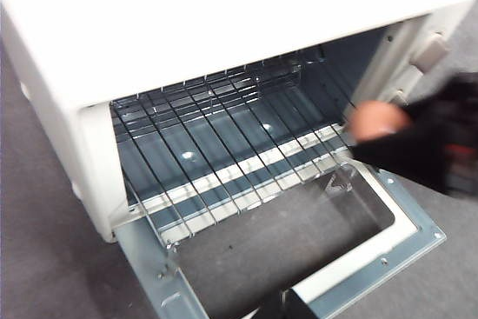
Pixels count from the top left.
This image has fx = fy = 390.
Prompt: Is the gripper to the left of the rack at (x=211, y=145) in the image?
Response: No

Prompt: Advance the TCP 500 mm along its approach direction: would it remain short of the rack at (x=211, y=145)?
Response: No

